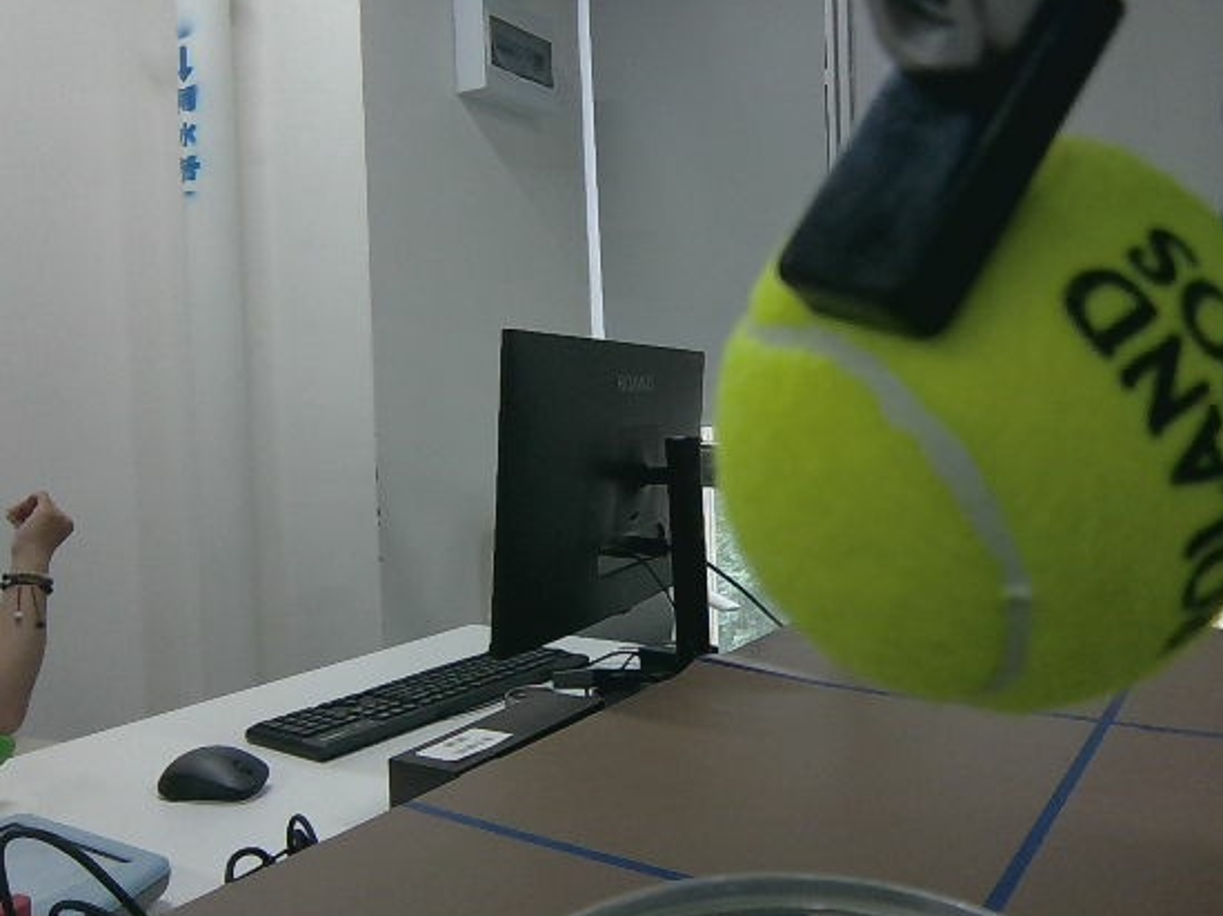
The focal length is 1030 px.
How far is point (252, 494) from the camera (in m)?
2.401
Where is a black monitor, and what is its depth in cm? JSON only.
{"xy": [594, 541], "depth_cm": 114.4}
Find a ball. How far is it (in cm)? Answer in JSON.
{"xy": [1006, 508], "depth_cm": 12.1}
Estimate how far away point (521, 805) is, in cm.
71.3
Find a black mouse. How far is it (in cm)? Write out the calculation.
Location: (214, 772)
Opposite edges: (163, 773), (267, 773)
Size in pixels = 267 − 163 = 104 px
Real size ≈ 9.9 cm
Depth = focal length × real size ÷ size in pixels = 1030 × 9.9 ÷ 104 = 98.0 cm
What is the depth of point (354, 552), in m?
2.309
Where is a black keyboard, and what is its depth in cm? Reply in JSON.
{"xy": [339, 728], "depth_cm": 115.9}
